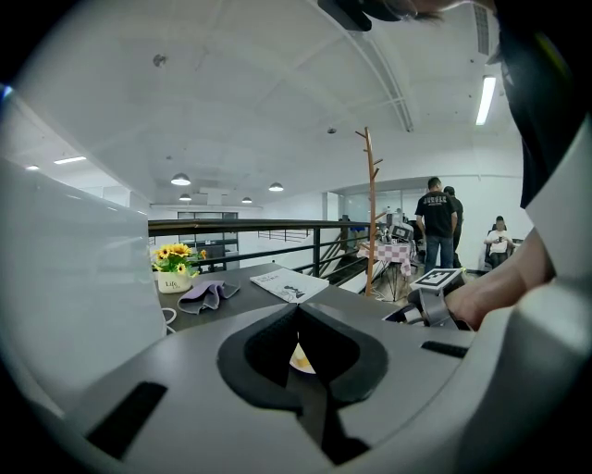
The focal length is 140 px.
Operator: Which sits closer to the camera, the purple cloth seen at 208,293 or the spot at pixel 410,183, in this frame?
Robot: The purple cloth seen at 208,293.
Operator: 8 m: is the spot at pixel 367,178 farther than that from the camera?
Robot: No.
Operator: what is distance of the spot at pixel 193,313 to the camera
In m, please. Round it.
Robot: 0.3 m.
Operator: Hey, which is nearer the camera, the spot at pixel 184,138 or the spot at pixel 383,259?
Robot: The spot at pixel 383,259.
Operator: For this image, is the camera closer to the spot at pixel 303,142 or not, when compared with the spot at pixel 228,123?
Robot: No.
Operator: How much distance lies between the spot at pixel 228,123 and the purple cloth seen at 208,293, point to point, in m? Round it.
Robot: 3.9 m.
